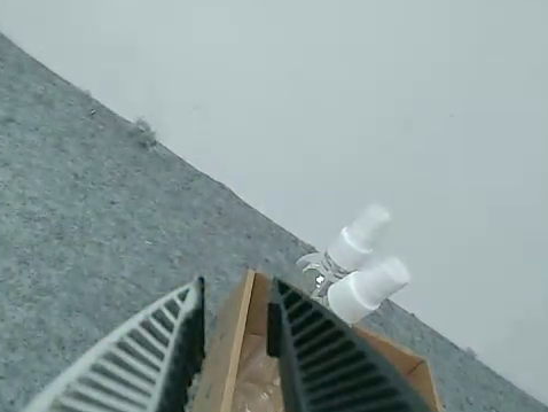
Query: is pixel (363, 13) nearer to camera compared to pixel (391, 378)
Return a boolean.
Result: False
Query: Distance between pixel (391, 378) and pixel (514, 258) please
[centimeters]
Result: 51.1 cm
Query: How far does pixel (514, 258) lie from the point of view of this shot in centimeters?
Result: 55.2 cm
Query: distance camera pixel (286, 139)
[centimeters]
Result: 55.6 cm
Query: Distance of pixel (128, 98) from the lens in centimeters?
Result: 57.4 cm
Query: Give me the direct distance from pixel (525, 302) to pixel (128, 98). [centimeters]
Result: 48.5 cm
